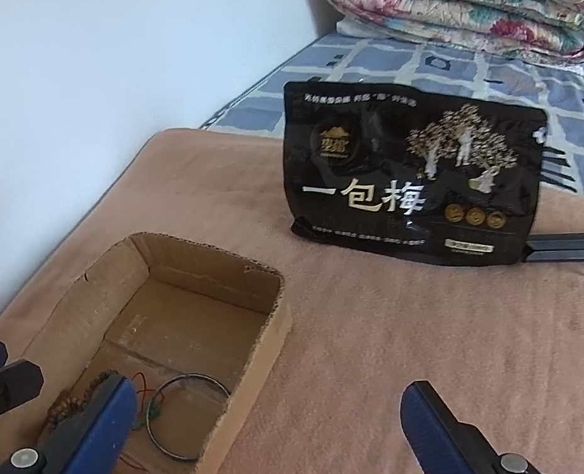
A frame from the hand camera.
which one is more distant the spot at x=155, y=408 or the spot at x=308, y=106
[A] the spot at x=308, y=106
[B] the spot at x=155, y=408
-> A
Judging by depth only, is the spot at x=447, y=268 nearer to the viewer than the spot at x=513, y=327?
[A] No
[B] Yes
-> A
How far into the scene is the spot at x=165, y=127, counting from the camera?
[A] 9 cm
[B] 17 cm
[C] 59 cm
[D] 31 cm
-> C
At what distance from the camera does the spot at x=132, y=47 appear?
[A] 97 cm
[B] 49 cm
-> B
